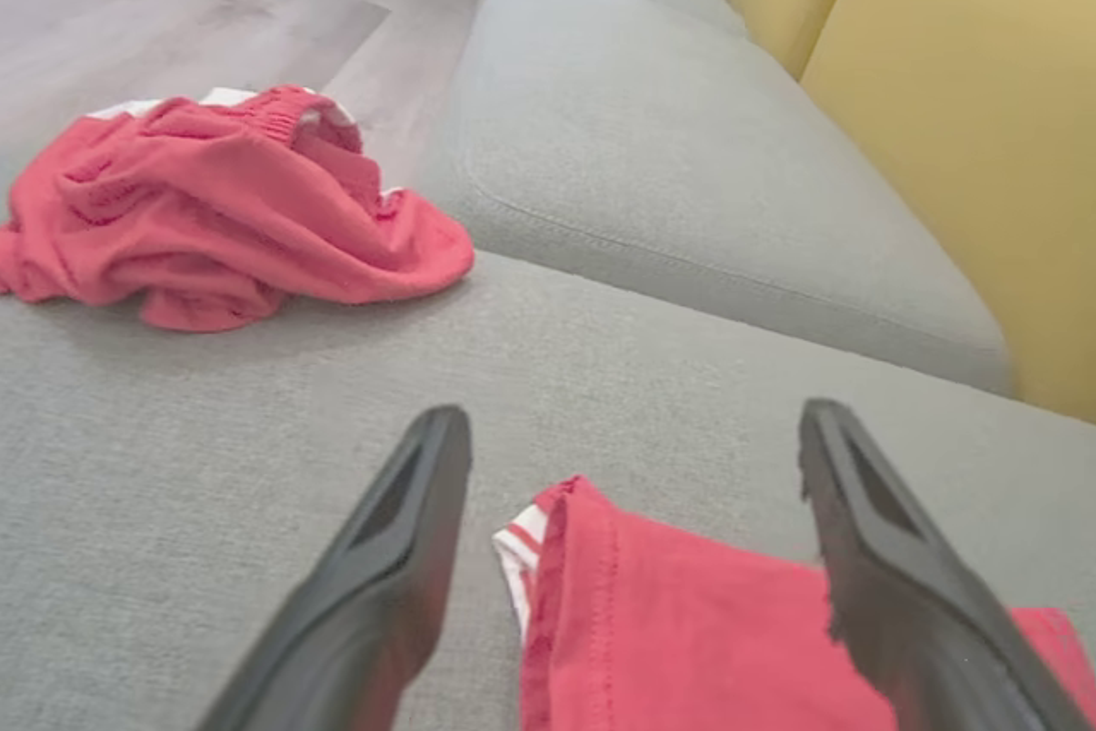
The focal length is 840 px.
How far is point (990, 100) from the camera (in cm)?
99.9
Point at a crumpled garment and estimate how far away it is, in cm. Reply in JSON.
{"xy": [220, 209], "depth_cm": 31.1}
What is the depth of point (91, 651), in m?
0.214
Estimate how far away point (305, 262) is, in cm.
33.9
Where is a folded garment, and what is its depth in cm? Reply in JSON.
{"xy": [714, 730], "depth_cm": 21.8}
